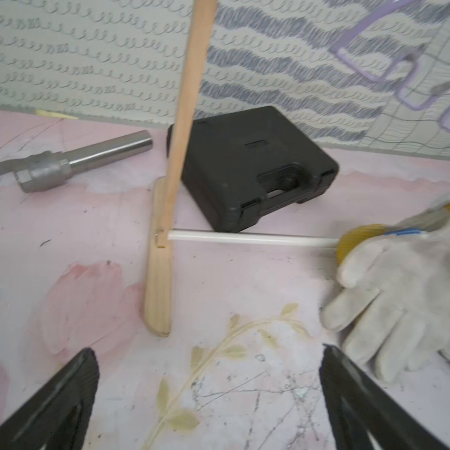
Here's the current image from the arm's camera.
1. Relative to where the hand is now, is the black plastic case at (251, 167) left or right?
right
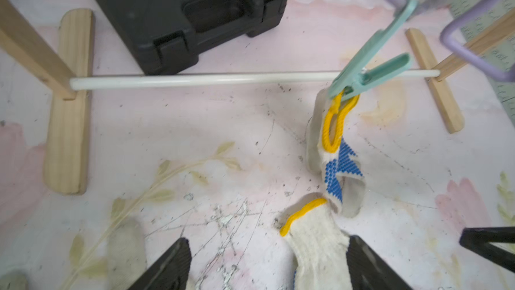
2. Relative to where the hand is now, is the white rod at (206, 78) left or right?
left
